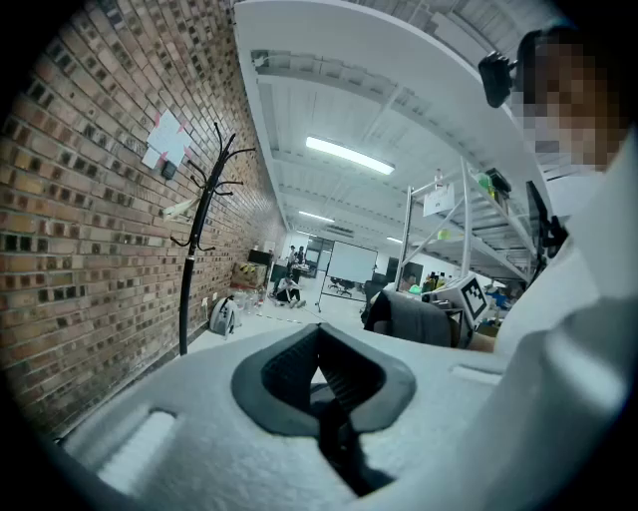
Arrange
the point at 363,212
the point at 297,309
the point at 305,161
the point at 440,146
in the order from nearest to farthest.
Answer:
the point at 440,146 < the point at 305,161 < the point at 297,309 < the point at 363,212

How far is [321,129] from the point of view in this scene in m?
1.795

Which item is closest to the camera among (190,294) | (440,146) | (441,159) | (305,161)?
(190,294)

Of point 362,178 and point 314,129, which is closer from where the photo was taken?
point 314,129

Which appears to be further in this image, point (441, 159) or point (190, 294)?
point (441, 159)

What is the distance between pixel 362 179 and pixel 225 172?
245.4 centimetres

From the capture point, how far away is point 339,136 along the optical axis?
6.086 feet

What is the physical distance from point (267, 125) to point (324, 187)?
1968 millimetres

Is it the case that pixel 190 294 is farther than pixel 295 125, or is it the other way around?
pixel 295 125

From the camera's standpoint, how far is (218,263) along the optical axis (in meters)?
1.589

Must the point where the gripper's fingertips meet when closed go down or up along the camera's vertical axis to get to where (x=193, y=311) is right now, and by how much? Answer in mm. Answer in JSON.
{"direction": "down", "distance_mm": 526}

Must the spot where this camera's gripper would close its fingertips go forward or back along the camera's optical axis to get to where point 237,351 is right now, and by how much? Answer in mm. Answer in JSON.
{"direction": "back", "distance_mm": 43}

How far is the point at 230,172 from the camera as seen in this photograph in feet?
4.299

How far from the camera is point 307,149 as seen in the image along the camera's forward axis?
2.313m

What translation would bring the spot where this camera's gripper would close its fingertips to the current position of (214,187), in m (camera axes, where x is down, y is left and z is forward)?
(-0.422, 0.582, 0.588)

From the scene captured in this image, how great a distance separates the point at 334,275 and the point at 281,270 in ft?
4.902

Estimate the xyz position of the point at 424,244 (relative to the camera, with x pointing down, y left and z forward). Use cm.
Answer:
(-7.2, -79.5, 100.0)

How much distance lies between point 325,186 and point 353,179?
907mm

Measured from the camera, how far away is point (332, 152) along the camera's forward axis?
5.532ft

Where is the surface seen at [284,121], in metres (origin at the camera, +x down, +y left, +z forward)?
(-1.903, 0.490, 1.725)

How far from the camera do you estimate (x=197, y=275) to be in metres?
1.199

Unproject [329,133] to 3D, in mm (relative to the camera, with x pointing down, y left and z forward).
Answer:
(-1750, -156, 1845)

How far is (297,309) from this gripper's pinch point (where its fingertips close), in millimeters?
3203

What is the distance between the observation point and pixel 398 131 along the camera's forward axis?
1464 mm

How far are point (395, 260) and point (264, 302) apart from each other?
3.384 metres

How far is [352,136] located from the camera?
179.4 centimetres

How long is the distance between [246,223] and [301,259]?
209.8 cm
